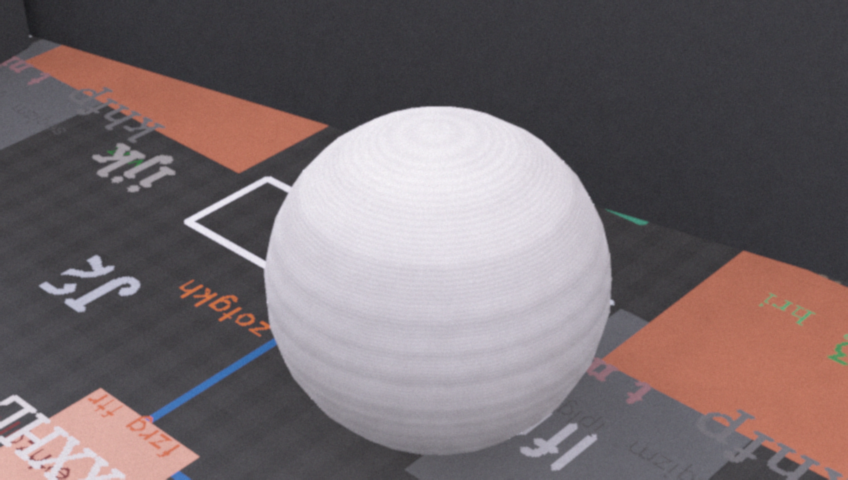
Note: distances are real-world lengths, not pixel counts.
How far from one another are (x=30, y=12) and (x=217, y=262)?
0.140 meters

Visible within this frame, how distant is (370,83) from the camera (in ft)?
1.311

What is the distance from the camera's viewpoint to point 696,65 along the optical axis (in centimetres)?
34.4

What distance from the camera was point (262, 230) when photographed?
37.4 centimetres

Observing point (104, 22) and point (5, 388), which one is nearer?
point (5, 388)

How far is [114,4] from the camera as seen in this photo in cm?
43.8

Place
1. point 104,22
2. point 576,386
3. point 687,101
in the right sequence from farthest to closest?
point 104,22 → point 687,101 → point 576,386

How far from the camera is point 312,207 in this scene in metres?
0.277

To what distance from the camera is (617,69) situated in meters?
0.356

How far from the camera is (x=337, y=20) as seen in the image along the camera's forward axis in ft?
1.296

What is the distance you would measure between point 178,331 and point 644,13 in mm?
126

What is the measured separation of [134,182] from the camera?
1.291 feet

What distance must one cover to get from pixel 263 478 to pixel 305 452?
0.42 inches

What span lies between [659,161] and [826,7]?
5.9 centimetres

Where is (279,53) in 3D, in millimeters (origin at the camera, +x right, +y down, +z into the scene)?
(-39, -50, 412)

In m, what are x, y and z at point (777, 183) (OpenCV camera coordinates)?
(0.080, -0.013, 0.348)

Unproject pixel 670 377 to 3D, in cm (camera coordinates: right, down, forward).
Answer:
(5.2, 2.9, 32.4)

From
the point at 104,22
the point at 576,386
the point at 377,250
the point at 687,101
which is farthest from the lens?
the point at 104,22

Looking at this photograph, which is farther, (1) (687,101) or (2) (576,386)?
(1) (687,101)

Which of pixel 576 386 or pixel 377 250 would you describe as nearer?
pixel 377 250

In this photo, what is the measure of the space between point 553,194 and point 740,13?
82 mm

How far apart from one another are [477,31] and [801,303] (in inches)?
3.96

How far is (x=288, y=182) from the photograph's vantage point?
392mm
